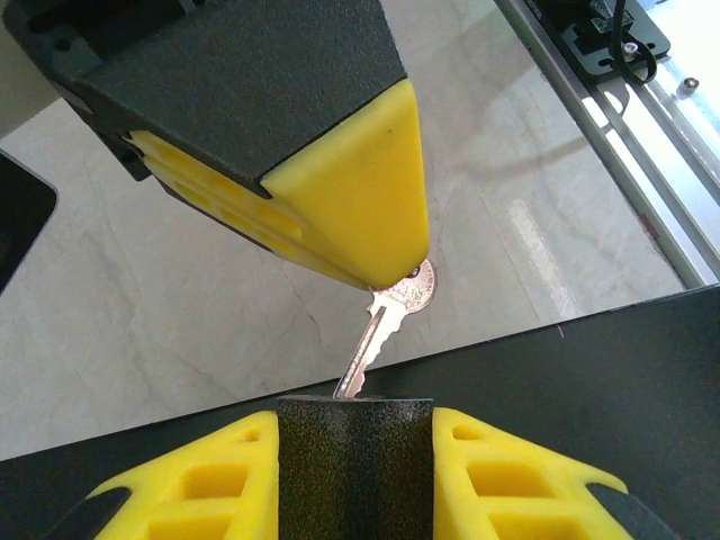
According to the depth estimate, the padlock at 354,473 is 8.4 centimetres from the camera.
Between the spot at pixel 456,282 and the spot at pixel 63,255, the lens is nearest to the spot at pixel 456,282.
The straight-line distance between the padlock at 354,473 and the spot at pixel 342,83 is 7.2 centimetres.
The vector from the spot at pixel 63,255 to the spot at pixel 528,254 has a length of 35.9 centimetres.
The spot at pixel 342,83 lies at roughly 7.9 centimetres from the camera.
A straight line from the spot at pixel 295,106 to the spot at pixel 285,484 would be 6.9 centimetres long.
